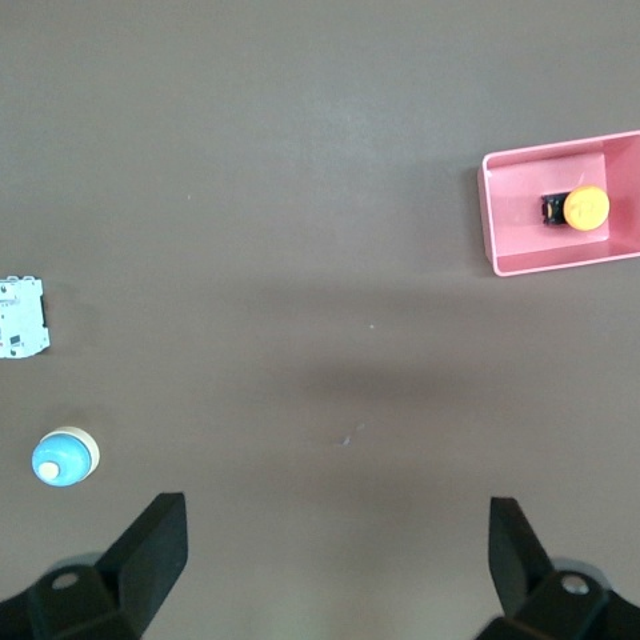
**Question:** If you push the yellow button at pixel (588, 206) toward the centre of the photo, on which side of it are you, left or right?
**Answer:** Right

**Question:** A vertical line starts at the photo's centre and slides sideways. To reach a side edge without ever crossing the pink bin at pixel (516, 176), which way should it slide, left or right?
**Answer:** Left

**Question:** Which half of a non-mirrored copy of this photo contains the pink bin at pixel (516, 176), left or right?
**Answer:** Right

